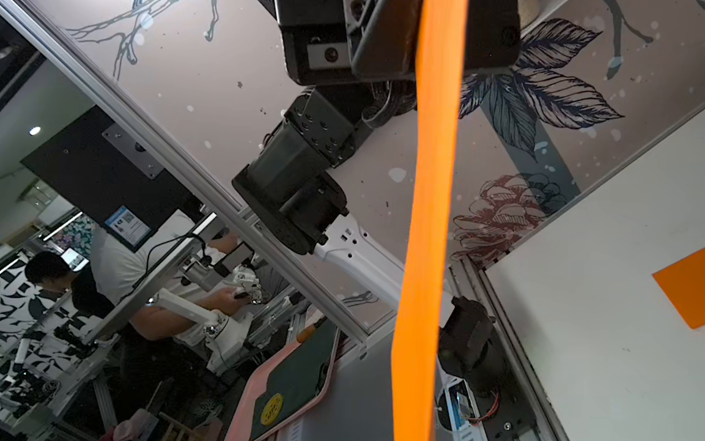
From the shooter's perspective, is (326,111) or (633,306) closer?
(326,111)

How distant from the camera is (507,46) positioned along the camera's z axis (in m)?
0.166

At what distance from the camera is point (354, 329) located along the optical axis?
911 millimetres

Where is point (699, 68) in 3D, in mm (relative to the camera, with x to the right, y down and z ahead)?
(680, -278, 719)

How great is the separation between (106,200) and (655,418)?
958 mm

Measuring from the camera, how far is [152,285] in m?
0.975

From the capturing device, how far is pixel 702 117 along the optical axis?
653mm

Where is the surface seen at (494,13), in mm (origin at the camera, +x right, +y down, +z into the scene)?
(60, -80, 167)

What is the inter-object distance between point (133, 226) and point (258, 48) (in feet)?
1.413

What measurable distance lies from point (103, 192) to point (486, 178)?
0.747 meters

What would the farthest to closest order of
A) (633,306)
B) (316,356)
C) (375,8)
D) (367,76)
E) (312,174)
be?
1. (316,356)
2. (633,306)
3. (312,174)
4. (367,76)
5. (375,8)

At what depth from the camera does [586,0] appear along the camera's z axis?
2.259 ft

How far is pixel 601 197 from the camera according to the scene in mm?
701

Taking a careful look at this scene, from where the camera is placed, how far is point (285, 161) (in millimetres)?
428

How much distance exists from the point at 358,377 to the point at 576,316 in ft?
1.495

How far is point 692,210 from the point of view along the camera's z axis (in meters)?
0.548

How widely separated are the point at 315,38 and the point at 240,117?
0.625m

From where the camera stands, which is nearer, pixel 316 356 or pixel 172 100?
pixel 172 100

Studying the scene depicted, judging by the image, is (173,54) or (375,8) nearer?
(375,8)

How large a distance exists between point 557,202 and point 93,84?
86.4cm

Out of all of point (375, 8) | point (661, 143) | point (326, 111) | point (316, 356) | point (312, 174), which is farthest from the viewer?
point (316, 356)

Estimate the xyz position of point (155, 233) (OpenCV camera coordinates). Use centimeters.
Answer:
(-40.0, 2.8, 93.1)

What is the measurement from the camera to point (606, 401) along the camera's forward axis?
1.510 ft
